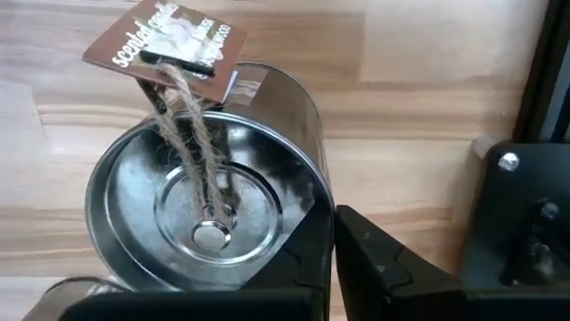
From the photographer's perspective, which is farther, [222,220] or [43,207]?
[43,207]

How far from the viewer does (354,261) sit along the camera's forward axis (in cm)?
7.7

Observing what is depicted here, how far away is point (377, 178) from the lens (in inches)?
7.69

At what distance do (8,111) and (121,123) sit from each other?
6.1 cm

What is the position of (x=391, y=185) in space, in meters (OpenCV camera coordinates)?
(0.064, 0.015, 0.197)

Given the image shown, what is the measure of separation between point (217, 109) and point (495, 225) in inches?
6.27

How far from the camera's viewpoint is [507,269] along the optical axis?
7.20 inches

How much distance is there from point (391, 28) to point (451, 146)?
7.4 cm

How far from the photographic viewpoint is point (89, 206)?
12.1 cm

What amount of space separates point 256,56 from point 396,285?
0.141 meters

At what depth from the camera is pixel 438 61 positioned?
167 mm

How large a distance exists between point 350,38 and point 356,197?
91mm

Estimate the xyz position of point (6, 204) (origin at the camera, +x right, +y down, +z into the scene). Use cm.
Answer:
(-17.0, 2.7, 21.5)

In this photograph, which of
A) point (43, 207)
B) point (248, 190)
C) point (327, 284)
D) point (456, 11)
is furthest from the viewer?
point (43, 207)

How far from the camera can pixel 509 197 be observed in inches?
6.54

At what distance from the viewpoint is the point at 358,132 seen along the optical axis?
18.5 cm

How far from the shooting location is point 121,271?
127 mm

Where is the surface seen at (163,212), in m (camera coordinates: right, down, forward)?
(-0.043, 0.019, 0.123)

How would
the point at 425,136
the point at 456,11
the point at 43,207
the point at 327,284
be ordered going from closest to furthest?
the point at 327,284
the point at 456,11
the point at 425,136
the point at 43,207

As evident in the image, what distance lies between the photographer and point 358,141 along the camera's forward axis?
0.187m

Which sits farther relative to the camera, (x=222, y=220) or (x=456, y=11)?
(x=456, y=11)

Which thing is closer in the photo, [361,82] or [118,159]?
[118,159]

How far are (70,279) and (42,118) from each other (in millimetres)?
113
